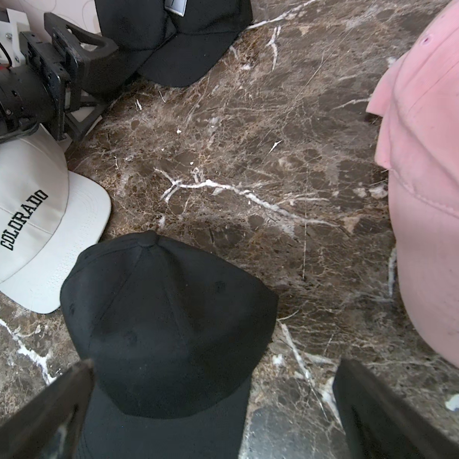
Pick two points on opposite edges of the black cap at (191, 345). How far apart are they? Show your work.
Physical size ~ 14.2 cm
Edges: (74, 345), (266, 345)
Apparent size = 266 - 74 = 192 px
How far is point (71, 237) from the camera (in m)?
0.336
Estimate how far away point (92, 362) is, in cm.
17.3
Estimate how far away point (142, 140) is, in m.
0.367
